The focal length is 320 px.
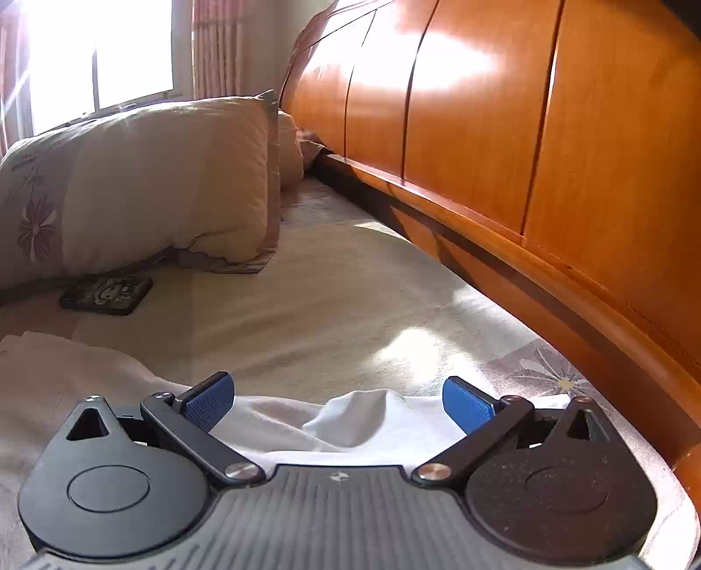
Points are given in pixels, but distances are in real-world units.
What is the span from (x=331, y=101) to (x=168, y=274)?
24.49 inches

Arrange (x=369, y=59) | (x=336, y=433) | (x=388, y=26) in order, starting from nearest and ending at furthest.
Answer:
(x=336, y=433)
(x=388, y=26)
(x=369, y=59)

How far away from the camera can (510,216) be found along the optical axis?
12.49 inches

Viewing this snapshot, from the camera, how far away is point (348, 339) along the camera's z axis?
0.984 feet

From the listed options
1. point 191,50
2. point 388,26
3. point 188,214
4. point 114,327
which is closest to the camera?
point 114,327

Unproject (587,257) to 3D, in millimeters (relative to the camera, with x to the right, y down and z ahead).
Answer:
(224, -40, 230)

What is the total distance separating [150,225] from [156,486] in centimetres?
44.3

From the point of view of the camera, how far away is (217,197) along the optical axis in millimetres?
412

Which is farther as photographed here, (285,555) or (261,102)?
(261,102)

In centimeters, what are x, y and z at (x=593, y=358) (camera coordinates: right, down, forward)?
(23.6, 5.2, 23.3)

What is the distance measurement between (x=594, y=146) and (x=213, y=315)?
0.420 m

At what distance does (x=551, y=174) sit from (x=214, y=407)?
332mm

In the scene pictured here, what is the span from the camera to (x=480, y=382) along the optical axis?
24.6 cm

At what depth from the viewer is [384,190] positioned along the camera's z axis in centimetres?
53.0

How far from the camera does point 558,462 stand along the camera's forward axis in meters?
0.050

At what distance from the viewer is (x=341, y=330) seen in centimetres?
31.1

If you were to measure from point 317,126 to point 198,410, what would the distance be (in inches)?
37.16

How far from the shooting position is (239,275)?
411 mm

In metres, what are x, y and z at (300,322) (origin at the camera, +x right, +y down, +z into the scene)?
(-0.039, 0.020, 0.325)

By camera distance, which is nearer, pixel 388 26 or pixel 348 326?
pixel 348 326

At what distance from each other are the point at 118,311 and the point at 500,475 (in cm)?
43.7

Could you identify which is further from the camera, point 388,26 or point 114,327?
point 388,26

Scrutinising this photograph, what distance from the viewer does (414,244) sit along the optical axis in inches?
20.87
